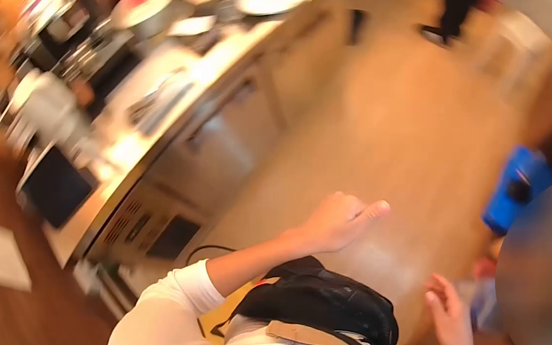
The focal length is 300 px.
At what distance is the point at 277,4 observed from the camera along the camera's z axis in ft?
2.90

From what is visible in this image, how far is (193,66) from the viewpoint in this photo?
86.8 cm

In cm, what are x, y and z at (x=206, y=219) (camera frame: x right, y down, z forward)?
(-33.2, 22.3, 138.8)

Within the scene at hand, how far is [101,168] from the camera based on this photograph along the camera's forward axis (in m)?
0.81

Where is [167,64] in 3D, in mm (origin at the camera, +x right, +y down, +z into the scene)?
(-364, -326, 891)

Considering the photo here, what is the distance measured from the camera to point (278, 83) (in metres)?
1.12

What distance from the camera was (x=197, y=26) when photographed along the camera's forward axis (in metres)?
0.87

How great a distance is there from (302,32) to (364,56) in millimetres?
794

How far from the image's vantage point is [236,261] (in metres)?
0.38

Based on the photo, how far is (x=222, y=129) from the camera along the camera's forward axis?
3.471ft

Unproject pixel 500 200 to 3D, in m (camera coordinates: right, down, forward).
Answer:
(0.948, 0.163, 1.039)

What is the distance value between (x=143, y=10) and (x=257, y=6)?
15.81 inches

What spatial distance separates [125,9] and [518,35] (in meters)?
1.86

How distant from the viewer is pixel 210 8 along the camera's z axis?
0.86 meters

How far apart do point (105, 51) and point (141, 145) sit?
39.3cm

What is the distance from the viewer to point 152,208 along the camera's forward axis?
0.98 meters

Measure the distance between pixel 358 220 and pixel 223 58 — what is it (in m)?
0.70
